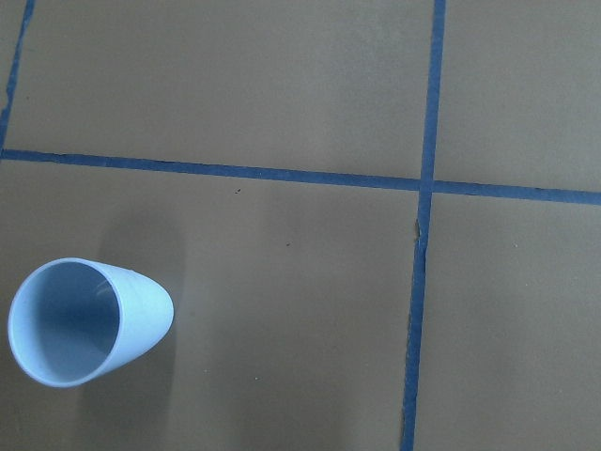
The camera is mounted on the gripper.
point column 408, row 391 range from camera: 34 centimetres
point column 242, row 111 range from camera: 39 centimetres
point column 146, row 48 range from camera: 41 centimetres
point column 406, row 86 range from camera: 37 centimetres
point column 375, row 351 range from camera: 34 centimetres
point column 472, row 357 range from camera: 33 centimetres
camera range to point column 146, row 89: 40 centimetres
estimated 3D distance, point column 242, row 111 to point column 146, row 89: 10 centimetres
